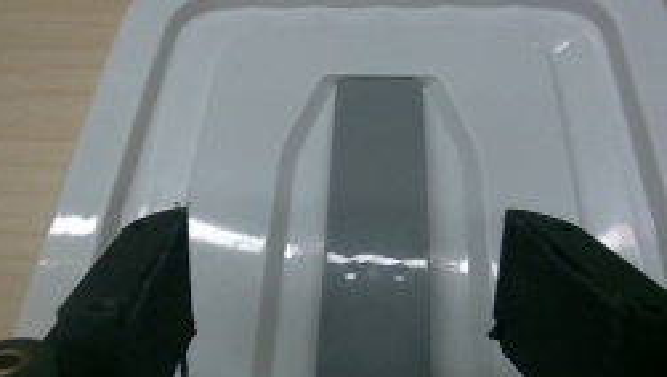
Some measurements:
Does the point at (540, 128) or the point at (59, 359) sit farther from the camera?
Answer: The point at (540, 128)
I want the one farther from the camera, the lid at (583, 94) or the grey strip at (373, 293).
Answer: The lid
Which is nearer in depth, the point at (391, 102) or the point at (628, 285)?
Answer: The point at (628, 285)
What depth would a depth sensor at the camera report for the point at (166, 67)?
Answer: 0.18 meters
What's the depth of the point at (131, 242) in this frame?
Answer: 0.09 meters
